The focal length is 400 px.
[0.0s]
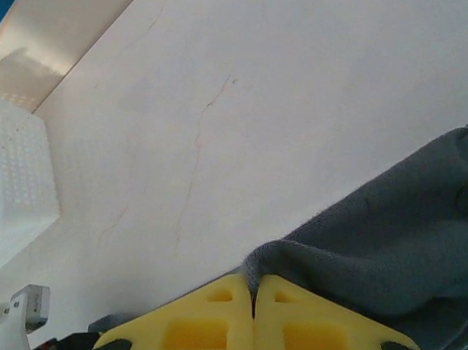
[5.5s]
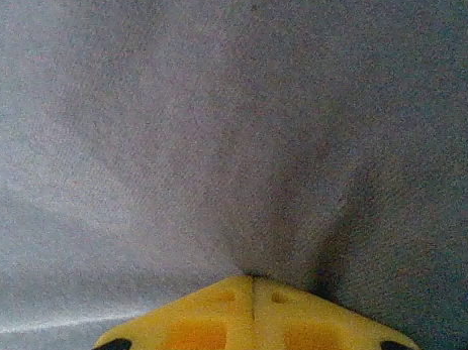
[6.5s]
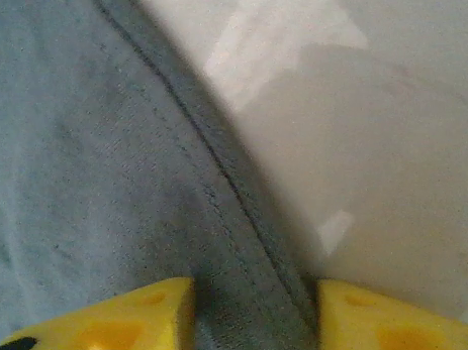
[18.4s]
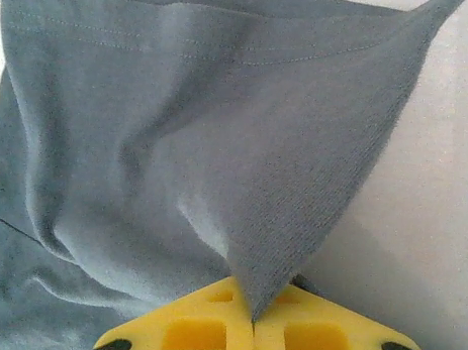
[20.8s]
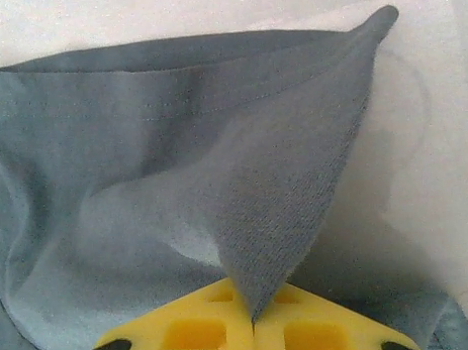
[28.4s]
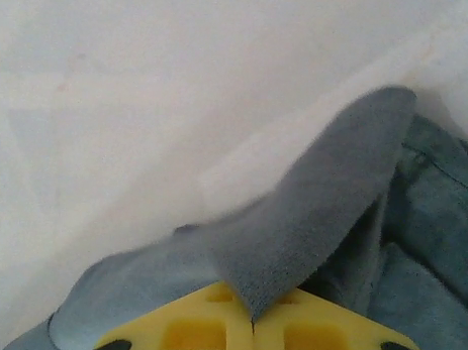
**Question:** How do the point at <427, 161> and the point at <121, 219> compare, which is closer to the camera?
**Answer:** the point at <427, 161>

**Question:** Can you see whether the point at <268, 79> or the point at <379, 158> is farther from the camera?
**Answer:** the point at <268, 79>

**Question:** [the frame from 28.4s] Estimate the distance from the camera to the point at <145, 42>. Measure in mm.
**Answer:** about 275mm

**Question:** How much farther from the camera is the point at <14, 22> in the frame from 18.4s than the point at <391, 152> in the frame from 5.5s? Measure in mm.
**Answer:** 117mm

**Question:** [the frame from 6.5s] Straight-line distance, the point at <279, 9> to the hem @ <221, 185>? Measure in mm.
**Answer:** about 36mm

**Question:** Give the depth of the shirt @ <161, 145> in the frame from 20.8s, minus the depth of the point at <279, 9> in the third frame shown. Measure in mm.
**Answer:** 121mm

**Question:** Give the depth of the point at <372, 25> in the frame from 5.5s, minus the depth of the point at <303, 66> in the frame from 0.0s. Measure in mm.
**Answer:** -316mm

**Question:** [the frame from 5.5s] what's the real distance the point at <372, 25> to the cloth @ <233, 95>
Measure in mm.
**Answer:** about 27mm

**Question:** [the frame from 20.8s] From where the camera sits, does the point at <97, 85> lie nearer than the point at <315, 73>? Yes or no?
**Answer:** no

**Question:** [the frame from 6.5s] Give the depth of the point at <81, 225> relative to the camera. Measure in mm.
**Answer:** about 106mm

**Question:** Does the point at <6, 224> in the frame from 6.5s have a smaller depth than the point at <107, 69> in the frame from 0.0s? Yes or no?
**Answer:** yes

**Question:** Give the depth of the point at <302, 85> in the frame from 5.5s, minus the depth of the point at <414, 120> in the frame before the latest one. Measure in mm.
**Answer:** -92mm

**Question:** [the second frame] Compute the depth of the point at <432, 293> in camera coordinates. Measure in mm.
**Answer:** about 75mm

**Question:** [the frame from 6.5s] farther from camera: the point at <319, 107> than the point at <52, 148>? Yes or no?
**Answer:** no

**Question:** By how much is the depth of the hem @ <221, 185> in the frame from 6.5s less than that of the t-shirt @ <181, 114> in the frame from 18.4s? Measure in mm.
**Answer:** 96mm

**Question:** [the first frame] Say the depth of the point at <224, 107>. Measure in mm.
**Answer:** about 436mm

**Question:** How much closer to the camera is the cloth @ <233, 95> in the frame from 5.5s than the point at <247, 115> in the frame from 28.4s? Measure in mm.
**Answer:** 163mm

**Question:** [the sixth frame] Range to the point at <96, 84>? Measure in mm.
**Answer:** about 314mm

